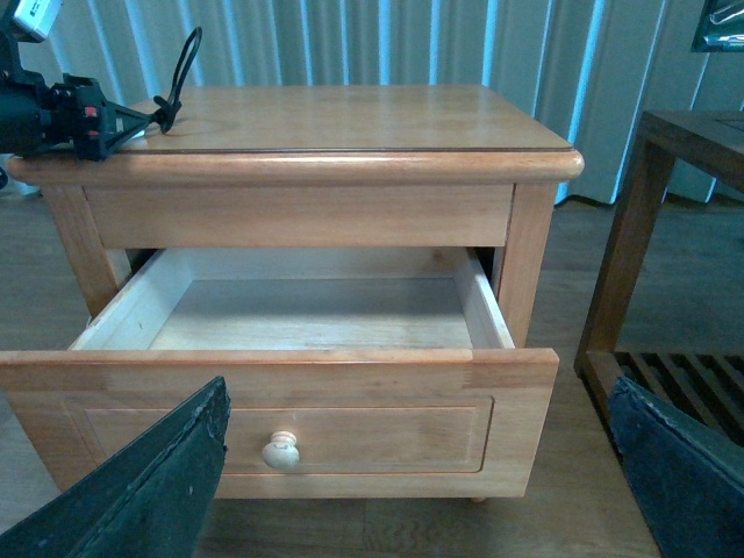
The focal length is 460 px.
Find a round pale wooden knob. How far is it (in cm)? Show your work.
Position in the image: (280, 452)
Edges: (263, 450), (297, 450)
Size in pixels = 297 − 263 = 34 px
True size ≈ 2.3 cm
Distance from the camera = focal length × true size / size in pixels = 460 × 2.3 / 34 = 31.1 cm
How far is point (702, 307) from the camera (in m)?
1.050
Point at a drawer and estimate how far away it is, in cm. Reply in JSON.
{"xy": [376, 353], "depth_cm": 30.0}
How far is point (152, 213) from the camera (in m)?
0.404
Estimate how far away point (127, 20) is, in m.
1.350
